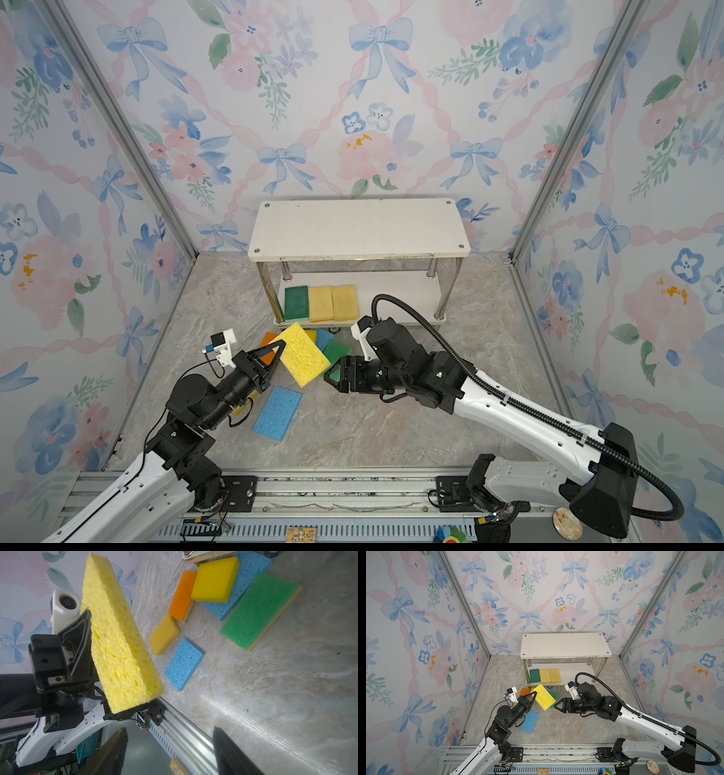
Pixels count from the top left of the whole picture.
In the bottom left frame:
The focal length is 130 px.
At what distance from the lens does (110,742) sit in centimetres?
7.7

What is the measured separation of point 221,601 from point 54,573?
1.809ft

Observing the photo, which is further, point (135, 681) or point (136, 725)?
point (136, 725)

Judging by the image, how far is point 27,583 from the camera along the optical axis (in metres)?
0.392

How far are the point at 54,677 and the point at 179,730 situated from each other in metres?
0.317

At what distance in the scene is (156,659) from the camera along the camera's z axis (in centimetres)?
44.6

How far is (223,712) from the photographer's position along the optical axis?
0.279 m

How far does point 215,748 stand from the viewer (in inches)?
3.51

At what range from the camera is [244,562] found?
0.808ft

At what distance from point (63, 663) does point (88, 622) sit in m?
0.071

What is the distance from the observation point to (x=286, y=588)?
19.9cm

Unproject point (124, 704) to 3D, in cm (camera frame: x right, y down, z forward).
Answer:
(-4.0, 3.5, 11.4)

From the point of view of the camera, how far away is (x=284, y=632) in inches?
8.41

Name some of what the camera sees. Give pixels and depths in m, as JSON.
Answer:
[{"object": "orange sponge", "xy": [183, 595], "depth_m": 0.345}]

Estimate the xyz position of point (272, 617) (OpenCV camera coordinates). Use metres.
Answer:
(0.173, -0.072, 0.210)

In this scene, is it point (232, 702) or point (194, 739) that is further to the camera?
point (194, 739)

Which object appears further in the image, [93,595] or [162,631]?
[162,631]

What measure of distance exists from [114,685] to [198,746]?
296mm
